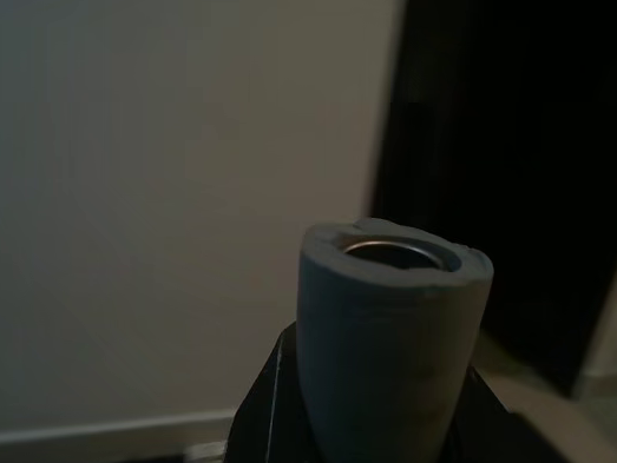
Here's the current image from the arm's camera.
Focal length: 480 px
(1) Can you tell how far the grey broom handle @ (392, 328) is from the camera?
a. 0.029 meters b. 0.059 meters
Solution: b
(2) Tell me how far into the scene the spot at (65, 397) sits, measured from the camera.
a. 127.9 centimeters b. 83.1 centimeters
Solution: b
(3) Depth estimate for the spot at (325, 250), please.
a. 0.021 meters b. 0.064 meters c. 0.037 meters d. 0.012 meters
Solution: b
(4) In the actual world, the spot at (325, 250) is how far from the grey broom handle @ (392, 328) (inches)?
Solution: 0.5 inches
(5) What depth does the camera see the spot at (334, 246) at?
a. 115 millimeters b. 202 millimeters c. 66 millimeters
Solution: c
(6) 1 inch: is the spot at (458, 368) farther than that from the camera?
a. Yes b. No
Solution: a
